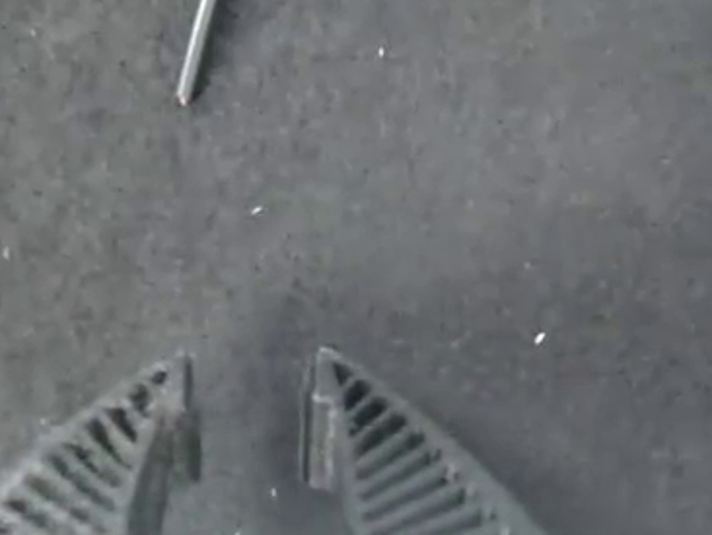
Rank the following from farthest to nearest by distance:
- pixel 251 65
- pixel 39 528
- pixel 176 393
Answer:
pixel 251 65 > pixel 176 393 > pixel 39 528

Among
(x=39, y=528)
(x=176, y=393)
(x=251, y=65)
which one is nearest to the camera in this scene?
(x=39, y=528)

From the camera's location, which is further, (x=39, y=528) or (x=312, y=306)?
(x=312, y=306)

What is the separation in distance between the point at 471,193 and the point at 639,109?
2.6 centimetres

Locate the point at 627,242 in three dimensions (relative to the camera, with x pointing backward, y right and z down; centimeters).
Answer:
(-13.2, 3.9, -0.4)

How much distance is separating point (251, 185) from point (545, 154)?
0.043 metres

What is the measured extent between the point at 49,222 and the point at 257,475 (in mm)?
50

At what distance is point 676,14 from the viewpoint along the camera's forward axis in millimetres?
133

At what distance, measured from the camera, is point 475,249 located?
132 mm

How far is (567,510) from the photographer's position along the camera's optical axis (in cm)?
13.0

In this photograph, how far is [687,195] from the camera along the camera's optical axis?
5.20 inches

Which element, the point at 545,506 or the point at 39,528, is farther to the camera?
the point at 545,506

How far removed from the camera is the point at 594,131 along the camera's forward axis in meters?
0.133

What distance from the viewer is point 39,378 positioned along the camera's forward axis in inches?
5.18

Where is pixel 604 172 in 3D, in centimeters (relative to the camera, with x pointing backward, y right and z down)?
(-13.2, 3.6, -1.4)

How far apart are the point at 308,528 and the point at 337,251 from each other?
4.1 centimetres

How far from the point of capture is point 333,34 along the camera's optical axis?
0.439ft

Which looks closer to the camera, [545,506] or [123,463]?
[123,463]

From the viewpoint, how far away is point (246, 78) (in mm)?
133

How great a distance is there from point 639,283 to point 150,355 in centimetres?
7.2

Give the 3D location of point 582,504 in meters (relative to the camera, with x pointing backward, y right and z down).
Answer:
(-0.130, 0.032, 0.034)

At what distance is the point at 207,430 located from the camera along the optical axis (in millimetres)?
131

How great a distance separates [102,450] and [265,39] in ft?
0.219
